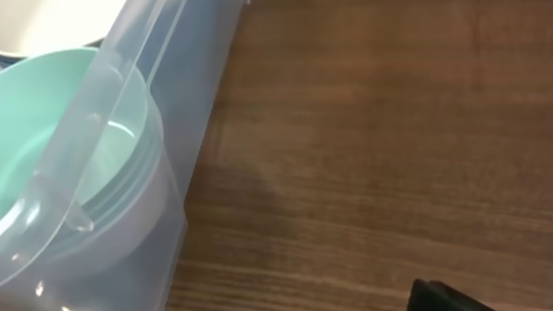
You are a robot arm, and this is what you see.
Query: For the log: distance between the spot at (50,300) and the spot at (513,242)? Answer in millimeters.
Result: About 206 mm apart.
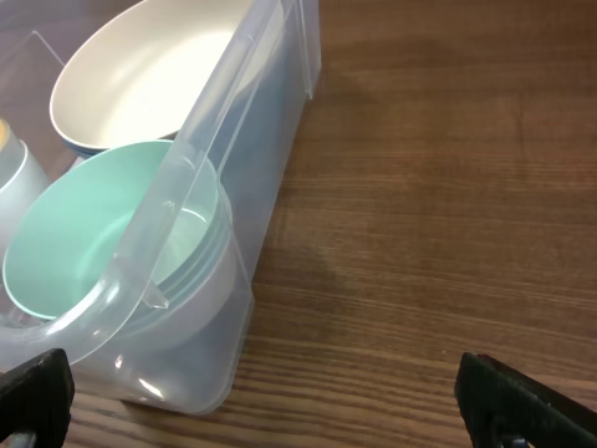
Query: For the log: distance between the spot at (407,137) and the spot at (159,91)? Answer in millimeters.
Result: About 226 mm apart.
